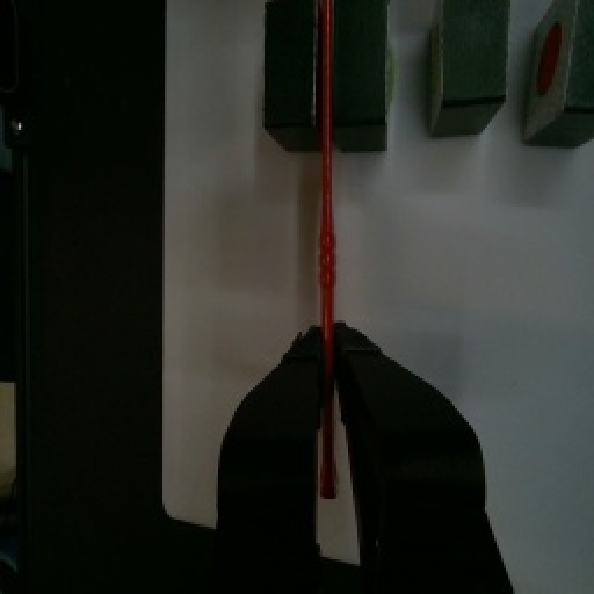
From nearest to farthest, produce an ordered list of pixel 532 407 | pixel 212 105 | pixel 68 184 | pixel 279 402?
pixel 279 402 < pixel 532 407 < pixel 212 105 < pixel 68 184

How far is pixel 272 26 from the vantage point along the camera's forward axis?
13.5 centimetres

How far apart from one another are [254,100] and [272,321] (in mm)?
81

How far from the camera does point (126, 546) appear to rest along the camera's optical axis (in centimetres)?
21.1

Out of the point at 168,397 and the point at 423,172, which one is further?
the point at 168,397

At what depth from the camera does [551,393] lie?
0.506 ft

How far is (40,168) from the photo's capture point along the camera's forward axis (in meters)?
0.21

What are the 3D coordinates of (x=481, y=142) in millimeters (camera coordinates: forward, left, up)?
(154, -78, 50)

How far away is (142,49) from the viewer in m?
0.19

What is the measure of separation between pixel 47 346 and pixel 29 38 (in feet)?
0.44

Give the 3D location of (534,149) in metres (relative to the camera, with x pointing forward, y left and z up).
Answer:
(0.150, -0.098, 0.046)

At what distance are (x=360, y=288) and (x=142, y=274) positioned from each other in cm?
11.8

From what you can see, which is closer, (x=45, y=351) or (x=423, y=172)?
(x=423, y=172)

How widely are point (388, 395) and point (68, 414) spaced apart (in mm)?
207

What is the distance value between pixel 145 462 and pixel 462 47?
0.21 meters

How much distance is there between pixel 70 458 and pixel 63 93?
159 millimetres

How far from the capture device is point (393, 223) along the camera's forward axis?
0.540ft

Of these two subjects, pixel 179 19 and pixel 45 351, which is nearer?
pixel 179 19

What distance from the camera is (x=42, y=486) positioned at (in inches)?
8.78

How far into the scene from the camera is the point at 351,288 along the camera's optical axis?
0.560 feet

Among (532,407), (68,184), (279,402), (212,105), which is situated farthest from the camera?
(68,184)

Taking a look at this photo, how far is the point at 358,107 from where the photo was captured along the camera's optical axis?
129mm

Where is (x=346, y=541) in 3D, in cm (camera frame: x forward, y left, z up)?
(17.9, -2.4, -9.1)
